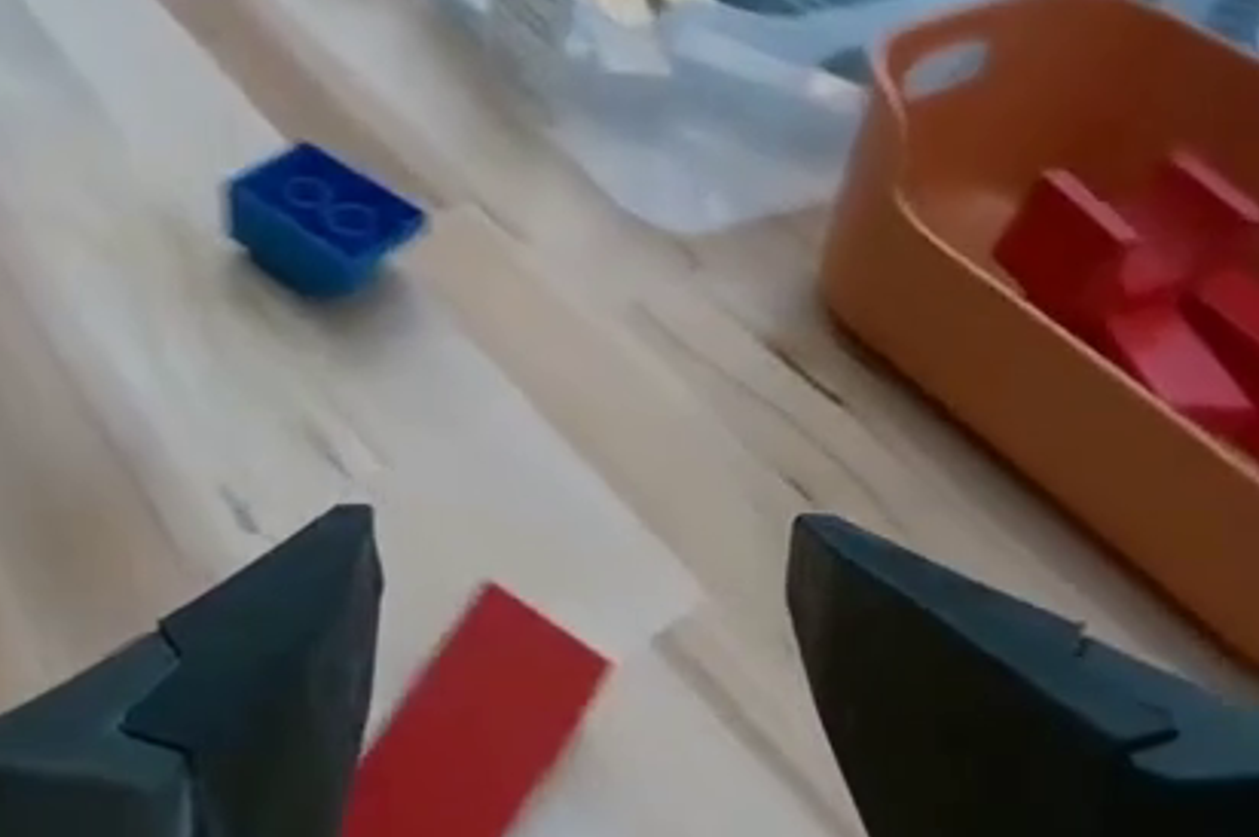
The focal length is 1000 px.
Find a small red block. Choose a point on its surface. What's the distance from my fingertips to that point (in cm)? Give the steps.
Where the fingertips would meet: at (602, 553), depth ≈ 10.9 cm
Small red block: at (1150, 343), depth ≈ 27.2 cm
Forward = object depth - fingertip depth = 27.2 - 10.9 = 16.3 cm
Right of the fingertips ≈ 16.8 cm
Down from the fingertips ≈ -3.0 cm
Total distance = √(forward² + right² + down²) = √(16.3² + 16.8² + (-3.0)²) = 23.6 cm
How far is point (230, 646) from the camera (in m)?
0.072
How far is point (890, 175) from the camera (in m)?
0.267
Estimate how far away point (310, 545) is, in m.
0.095
